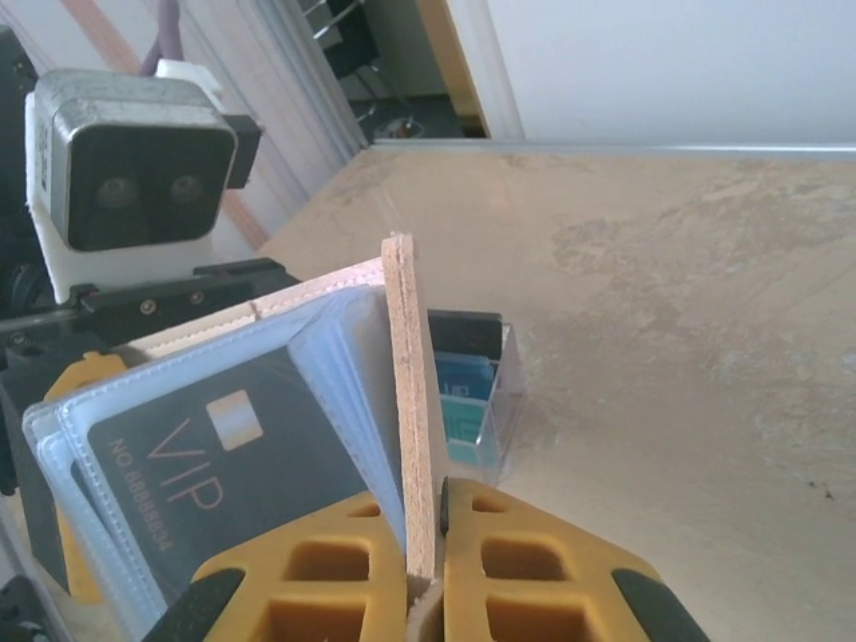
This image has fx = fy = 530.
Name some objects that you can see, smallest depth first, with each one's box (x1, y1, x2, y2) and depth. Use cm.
1. clear plastic box: [440, 324, 524, 487], 37.7 cm
2. black chair: [304, 0, 409, 120], 274.8 cm

